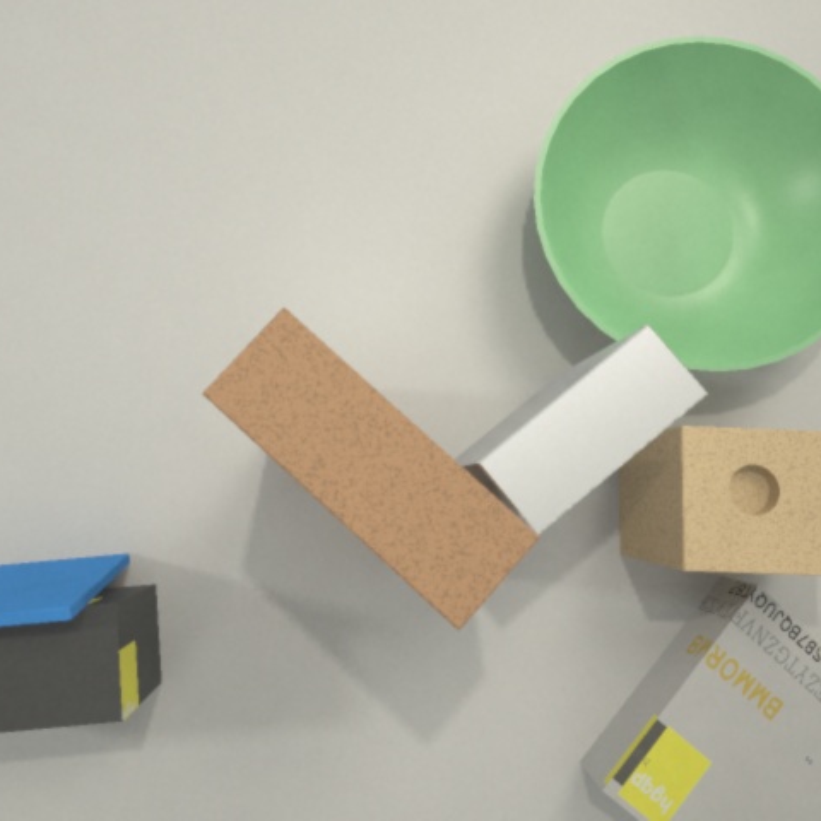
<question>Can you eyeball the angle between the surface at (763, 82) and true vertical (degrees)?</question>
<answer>29°.</answer>
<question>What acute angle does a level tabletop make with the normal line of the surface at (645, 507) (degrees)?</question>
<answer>0°.</answer>
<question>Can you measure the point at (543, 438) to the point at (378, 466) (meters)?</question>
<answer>0.074 m.</answer>
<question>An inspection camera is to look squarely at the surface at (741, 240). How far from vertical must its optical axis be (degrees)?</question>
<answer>7°.</answer>
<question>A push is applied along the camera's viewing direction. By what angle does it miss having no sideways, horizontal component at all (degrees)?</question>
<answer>8°.</answer>
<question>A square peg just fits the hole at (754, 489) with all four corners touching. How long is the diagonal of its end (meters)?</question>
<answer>0.021 m.</answer>
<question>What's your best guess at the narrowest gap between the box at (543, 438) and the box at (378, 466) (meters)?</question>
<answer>0.006 m.</answer>
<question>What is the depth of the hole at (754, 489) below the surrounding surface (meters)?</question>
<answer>0.007 m.</answer>
